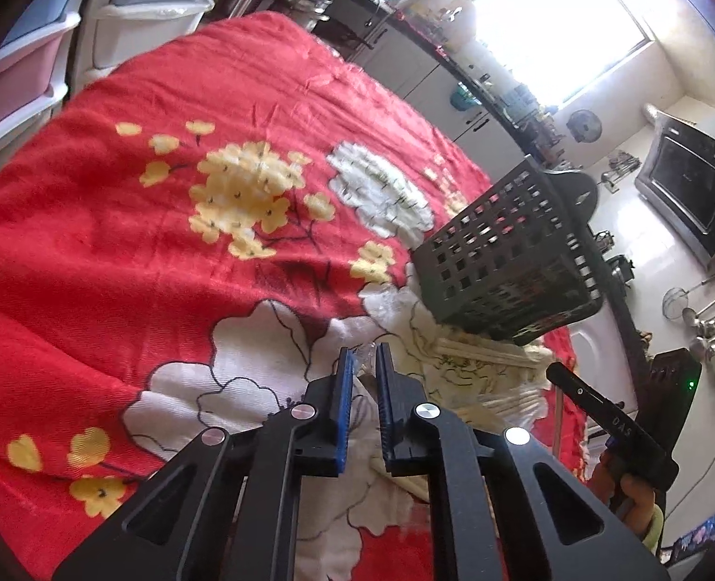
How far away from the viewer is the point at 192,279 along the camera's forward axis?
10.6 centimetres

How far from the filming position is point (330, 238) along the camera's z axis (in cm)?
17.6

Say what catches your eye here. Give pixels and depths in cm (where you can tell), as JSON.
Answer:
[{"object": "wall", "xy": [659, 259]}, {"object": "pale chopstick", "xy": [401, 478]}, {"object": "basket", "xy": [506, 261], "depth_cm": 16.0}]

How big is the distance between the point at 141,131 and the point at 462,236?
0.22 m

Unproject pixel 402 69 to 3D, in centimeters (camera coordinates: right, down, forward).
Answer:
(26.0, -129.0, 132.0)

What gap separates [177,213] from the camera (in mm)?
117

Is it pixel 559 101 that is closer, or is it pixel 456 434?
pixel 456 434

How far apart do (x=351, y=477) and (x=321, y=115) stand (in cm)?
28.1

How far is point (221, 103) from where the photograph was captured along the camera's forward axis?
159 mm

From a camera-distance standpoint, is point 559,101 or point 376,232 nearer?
point 376,232

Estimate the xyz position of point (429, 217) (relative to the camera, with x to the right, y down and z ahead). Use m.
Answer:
(0.067, -0.068, 0.258)

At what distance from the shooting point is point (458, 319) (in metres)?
0.20

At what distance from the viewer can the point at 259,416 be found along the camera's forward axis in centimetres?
10.1

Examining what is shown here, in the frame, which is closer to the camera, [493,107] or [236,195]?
[236,195]

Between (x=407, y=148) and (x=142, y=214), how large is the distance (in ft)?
1.00

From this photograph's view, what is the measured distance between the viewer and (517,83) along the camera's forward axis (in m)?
1.51

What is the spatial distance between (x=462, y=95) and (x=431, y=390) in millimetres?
1684

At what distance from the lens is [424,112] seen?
4.843 ft
